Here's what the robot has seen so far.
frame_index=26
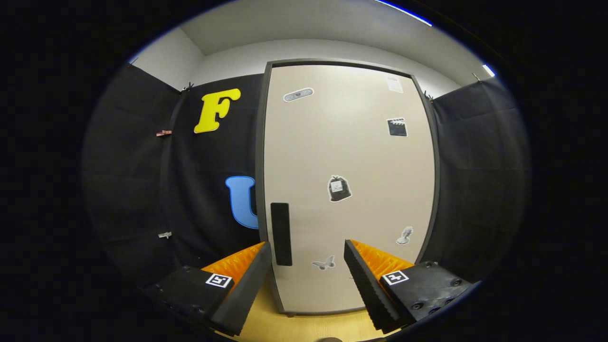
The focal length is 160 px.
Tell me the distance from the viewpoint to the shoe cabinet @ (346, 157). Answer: Approx. 9.5 inches.
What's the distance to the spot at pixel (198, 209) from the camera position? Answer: Approx. 24.8 inches.
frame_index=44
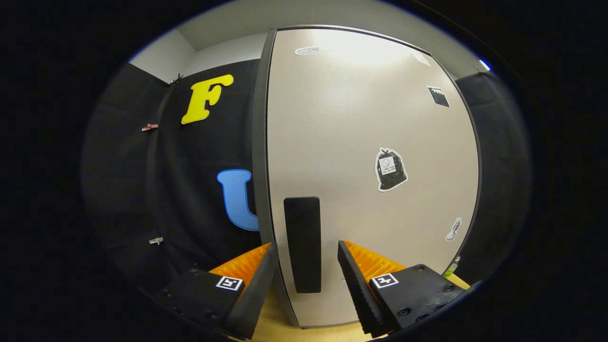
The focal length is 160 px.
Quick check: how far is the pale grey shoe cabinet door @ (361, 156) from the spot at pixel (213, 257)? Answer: Approx. 30.2 inches.
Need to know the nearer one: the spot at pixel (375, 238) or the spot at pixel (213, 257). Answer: The spot at pixel (375, 238).
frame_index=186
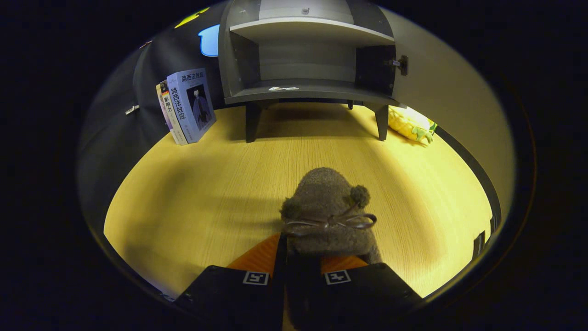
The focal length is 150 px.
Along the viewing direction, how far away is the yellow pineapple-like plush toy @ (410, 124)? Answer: Approx. 11.6 inches.
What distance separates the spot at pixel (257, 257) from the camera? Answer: Approx. 3.4 inches.
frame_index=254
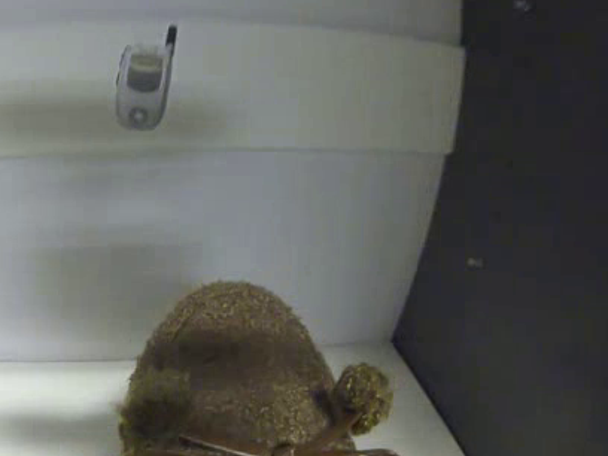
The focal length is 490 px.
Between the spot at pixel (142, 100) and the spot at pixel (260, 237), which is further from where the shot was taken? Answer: The spot at pixel (260, 237).
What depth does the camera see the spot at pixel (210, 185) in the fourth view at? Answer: Approx. 9.8 inches.
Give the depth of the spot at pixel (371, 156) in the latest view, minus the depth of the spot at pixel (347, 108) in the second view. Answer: 5.2 inches.
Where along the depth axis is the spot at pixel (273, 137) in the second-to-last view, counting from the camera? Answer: Approx. 12.6 inches.
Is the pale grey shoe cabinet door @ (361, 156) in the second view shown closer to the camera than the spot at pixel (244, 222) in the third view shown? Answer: Yes.
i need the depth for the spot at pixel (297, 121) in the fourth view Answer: Approx. 9.7 inches.
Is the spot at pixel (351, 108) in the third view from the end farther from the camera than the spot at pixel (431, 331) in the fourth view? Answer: No.
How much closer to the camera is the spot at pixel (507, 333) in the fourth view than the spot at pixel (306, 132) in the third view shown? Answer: 4.1 inches.
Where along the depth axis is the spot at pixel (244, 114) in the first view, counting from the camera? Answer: Approx. 26.5 inches.
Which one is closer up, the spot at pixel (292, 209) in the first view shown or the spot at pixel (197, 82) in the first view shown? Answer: The spot at pixel (292, 209) in the first view shown.
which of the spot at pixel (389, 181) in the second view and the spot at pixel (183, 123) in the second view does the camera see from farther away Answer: The spot at pixel (183, 123) in the second view.
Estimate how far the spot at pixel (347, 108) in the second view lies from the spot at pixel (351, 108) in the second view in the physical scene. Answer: Approx. 0.2 inches.
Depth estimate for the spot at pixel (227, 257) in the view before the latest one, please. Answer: Approx. 5.2 inches.
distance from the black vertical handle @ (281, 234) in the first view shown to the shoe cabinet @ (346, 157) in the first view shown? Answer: Approx. 7.2 inches.
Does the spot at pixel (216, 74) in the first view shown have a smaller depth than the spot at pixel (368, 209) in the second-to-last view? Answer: No.
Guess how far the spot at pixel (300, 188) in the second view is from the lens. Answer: Approx. 5.6 inches.
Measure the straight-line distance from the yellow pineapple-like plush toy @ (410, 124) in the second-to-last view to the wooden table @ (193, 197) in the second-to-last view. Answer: Approx. 20.0 inches.
